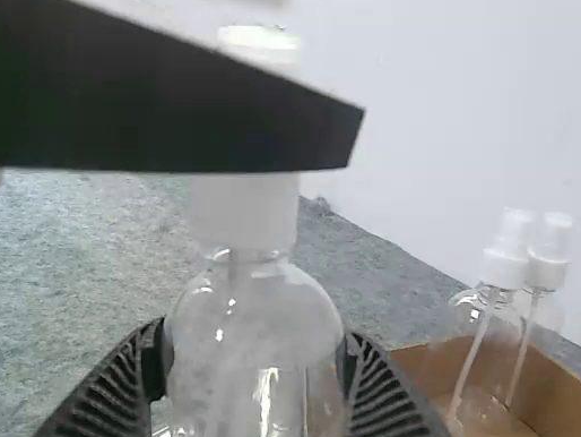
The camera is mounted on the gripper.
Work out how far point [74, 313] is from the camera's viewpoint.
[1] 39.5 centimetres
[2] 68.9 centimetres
[1]
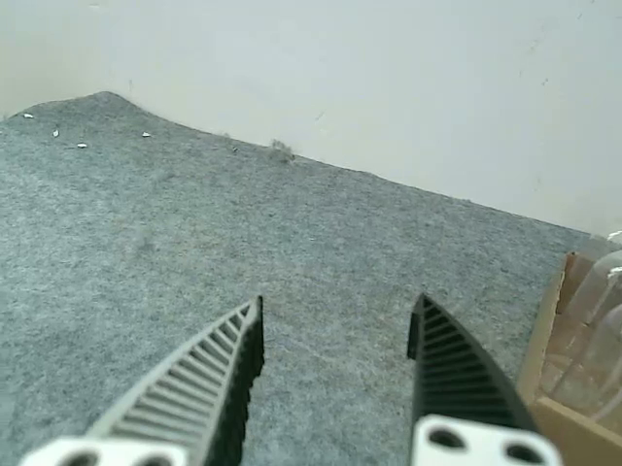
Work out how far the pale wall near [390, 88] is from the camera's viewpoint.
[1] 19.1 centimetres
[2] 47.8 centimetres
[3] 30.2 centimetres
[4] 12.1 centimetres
[2]
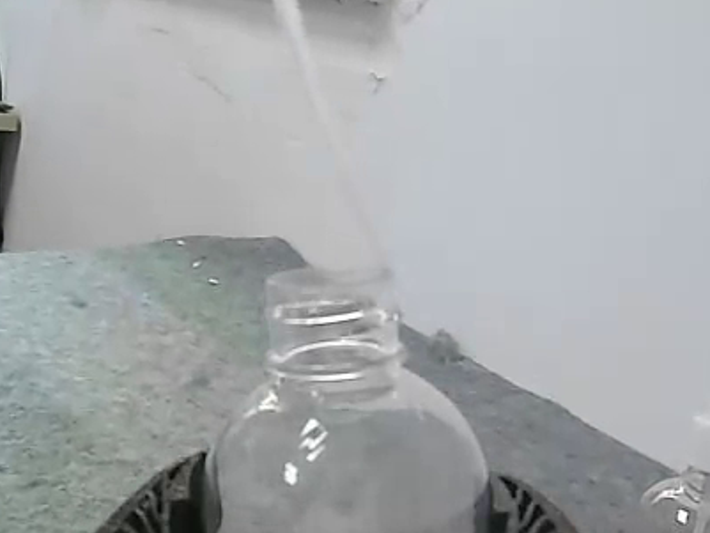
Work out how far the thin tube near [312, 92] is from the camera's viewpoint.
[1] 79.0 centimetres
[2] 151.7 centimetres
[1]
